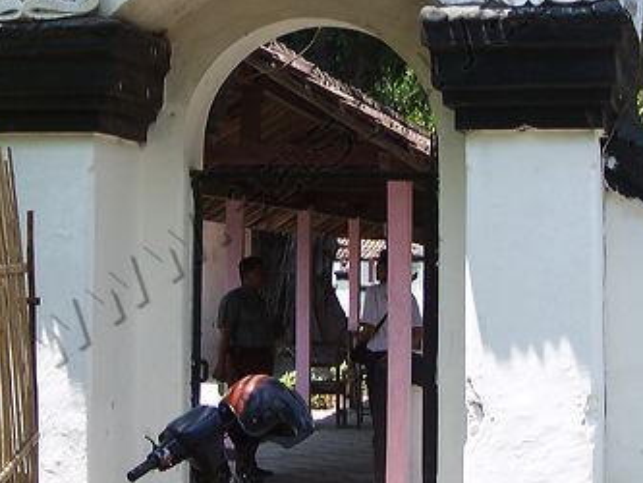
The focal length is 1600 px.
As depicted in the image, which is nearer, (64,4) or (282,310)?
(64,4)

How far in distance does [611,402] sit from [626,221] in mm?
739

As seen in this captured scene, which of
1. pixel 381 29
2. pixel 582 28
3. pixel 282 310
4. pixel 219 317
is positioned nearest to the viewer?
pixel 582 28

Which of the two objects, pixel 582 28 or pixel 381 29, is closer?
pixel 582 28

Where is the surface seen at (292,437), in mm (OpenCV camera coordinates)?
(-96, 647, 5377)

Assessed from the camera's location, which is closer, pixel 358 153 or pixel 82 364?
pixel 82 364

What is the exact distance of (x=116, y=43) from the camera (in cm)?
654

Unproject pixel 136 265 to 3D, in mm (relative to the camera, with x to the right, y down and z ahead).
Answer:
(-832, 107, 7217)

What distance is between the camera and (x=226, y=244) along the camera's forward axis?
12.9 m

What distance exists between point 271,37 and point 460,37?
74.1 inches

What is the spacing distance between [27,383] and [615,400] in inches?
101

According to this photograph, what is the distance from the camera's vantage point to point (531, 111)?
20.3ft

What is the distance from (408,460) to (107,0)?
12.6 feet

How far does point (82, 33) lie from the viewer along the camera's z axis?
21.4 ft

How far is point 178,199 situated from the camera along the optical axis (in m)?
7.46

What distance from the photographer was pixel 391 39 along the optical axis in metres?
7.45

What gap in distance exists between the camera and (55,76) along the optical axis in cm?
660

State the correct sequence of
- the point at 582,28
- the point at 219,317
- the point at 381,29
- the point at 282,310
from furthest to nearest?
1. the point at 282,310
2. the point at 219,317
3. the point at 381,29
4. the point at 582,28

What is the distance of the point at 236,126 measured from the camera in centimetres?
1119

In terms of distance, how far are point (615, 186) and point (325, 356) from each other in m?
9.60

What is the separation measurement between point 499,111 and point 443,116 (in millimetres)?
976

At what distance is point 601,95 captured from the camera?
6.10 metres

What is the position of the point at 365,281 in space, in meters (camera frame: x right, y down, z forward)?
(0.73, 0.64, 26.38)
